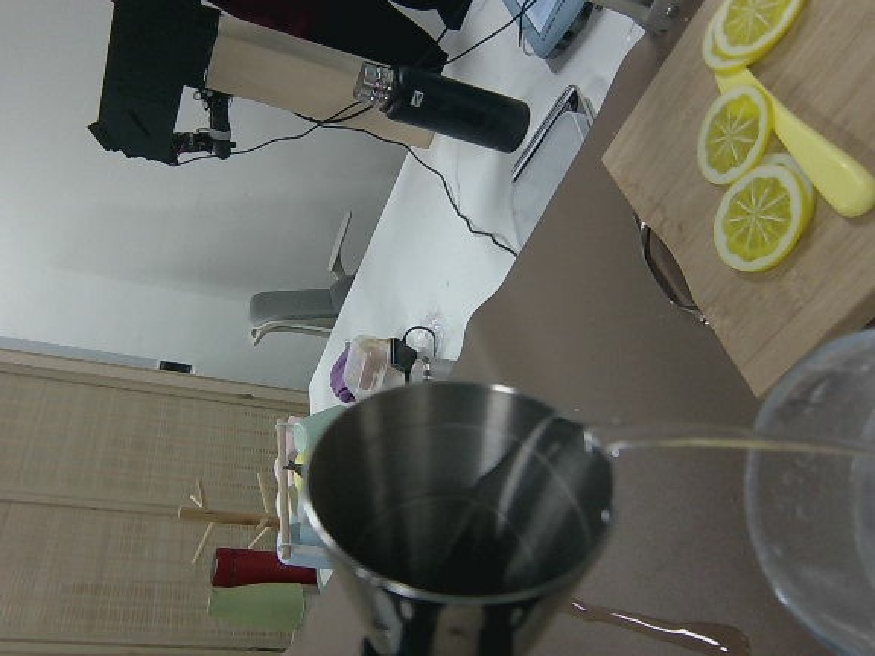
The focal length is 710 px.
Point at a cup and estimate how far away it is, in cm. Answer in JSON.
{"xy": [457, 507], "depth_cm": 23.0}
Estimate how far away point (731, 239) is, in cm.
39.8
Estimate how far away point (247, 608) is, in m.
1.14
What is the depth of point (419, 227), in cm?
123.7
